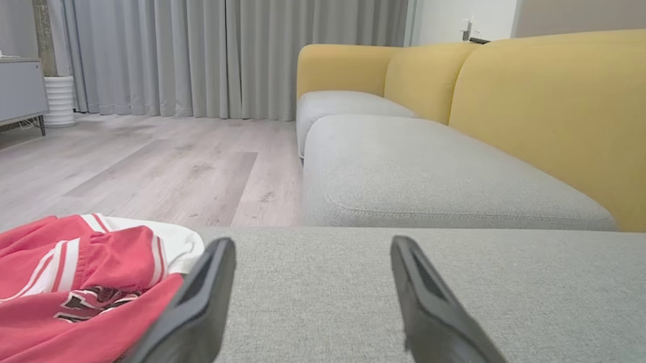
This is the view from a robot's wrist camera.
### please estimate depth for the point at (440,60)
Approximately 6.1 feet

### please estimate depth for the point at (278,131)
Approximately 10.4 feet

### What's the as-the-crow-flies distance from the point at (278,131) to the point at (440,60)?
Approximately 5.2 feet

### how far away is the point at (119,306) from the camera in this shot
Approximately 0.8 feet

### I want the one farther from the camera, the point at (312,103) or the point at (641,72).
The point at (312,103)

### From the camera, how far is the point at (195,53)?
Approximately 11.6 feet

